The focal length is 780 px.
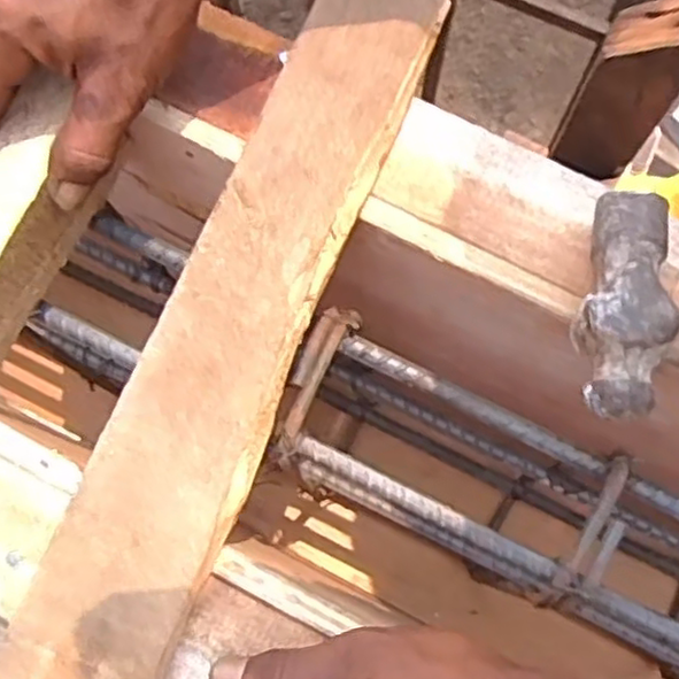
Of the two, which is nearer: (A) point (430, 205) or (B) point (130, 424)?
(B) point (130, 424)

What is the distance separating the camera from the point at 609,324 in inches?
12.26

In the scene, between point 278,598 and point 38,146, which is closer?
point 278,598

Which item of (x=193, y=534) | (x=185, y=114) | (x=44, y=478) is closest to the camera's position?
(x=193, y=534)

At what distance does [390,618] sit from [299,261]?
34.4 centimetres

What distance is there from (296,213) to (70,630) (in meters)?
0.19

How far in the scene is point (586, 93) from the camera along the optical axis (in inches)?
24.02

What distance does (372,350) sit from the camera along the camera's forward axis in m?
0.40

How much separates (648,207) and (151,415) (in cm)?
22.3

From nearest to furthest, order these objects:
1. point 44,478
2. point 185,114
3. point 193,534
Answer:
1. point 193,534
2. point 44,478
3. point 185,114

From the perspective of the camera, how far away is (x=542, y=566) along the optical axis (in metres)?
0.37

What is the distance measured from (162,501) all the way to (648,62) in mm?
452

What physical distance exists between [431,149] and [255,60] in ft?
0.32

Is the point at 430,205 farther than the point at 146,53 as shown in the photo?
Yes

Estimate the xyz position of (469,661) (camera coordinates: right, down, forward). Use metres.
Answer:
(0.048, 0.119, 0.282)

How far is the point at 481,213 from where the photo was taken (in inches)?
14.18

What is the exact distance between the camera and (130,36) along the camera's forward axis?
1.044ft

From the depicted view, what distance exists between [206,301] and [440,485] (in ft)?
1.08

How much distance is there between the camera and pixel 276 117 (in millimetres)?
355

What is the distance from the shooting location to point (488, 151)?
37.0 centimetres

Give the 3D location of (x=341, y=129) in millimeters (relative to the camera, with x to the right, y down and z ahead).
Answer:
(1, -93, 355)

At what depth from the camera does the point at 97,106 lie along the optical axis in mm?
329

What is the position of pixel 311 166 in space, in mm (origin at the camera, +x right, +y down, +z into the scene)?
(-12, -76, 349)
